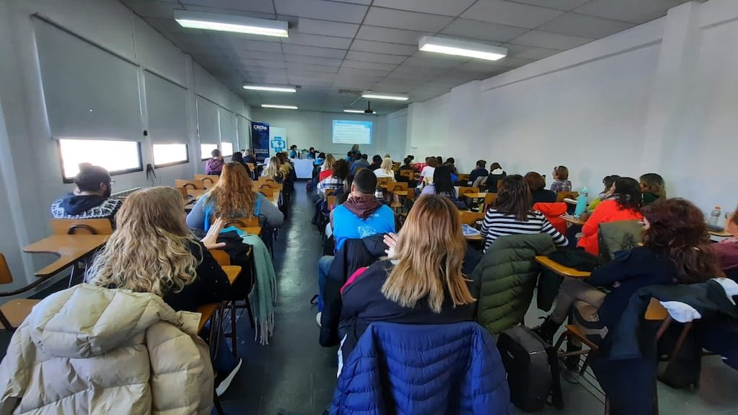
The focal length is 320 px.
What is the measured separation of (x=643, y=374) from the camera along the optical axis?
1583 millimetres

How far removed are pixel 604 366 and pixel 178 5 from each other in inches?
220

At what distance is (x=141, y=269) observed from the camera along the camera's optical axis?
1.27 metres

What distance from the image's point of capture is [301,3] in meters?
3.89

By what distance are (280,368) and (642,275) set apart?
2185mm

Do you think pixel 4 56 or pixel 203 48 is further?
pixel 203 48

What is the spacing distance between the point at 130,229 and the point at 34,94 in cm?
292

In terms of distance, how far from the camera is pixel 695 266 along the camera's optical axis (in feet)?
5.08

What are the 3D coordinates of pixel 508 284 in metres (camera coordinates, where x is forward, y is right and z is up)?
(1.92, 0.84, -0.46)

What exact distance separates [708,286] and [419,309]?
56.1 inches

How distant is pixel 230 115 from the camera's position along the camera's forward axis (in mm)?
10797

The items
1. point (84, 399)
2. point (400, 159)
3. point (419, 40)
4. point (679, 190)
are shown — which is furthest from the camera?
point (400, 159)

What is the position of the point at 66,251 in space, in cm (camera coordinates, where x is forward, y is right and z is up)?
(209, -197, -29)

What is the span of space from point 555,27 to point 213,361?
5.48 meters

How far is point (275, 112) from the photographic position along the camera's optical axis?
15875 mm

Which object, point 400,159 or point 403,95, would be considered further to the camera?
point 400,159

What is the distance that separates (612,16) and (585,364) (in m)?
4.27

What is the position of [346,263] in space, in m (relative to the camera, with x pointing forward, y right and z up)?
(1.79, -0.12, -0.31)

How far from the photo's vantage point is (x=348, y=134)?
16547mm

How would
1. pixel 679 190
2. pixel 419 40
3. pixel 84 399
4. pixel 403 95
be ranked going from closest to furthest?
pixel 84 399 → pixel 679 190 → pixel 419 40 → pixel 403 95

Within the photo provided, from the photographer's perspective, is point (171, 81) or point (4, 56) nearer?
point (4, 56)

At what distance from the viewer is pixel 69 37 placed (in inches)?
132

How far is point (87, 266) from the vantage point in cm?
179
